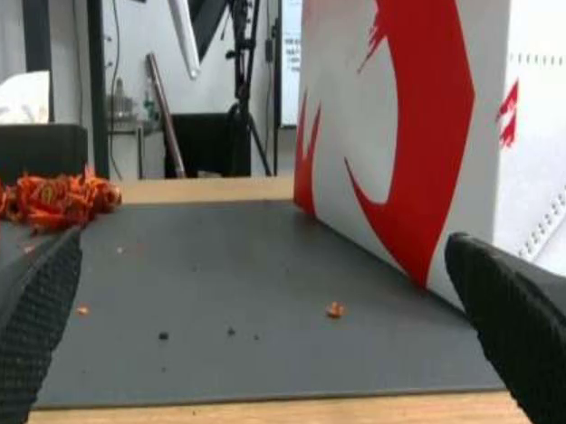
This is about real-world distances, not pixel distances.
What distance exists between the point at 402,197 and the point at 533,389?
0.626 feet

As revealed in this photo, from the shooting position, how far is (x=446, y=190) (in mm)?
246

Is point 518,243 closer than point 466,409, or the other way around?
point 466,409

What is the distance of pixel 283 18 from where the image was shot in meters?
2.466

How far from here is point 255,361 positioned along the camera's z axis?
17.5 centimetres

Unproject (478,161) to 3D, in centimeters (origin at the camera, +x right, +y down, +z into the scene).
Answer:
(9.3, -1.8, 22.5)

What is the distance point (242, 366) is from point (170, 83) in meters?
2.675

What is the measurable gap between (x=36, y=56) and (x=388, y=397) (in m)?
0.910

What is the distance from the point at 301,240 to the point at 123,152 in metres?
1.566

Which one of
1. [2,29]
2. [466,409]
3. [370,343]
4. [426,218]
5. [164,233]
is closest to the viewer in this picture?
[466,409]

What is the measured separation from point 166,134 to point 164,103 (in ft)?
0.457

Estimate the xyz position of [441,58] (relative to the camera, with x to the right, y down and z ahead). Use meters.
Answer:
(0.083, -0.061, 0.246)

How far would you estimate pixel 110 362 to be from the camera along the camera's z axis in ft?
0.559

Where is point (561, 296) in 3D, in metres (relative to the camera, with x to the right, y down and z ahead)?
(0.054, 0.012, 0.093)

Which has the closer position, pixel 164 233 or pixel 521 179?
pixel 521 179

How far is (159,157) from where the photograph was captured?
2.474 metres

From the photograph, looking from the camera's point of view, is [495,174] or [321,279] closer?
[495,174]

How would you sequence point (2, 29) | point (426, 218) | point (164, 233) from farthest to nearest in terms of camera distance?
1. point (2, 29)
2. point (164, 233)
3. point (426, 218)

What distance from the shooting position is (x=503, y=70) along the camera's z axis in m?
0.211

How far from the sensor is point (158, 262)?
30.5cm

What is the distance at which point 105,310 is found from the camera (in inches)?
8.76

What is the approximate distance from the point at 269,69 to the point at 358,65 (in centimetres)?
230.2

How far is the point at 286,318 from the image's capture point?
218 millimetres
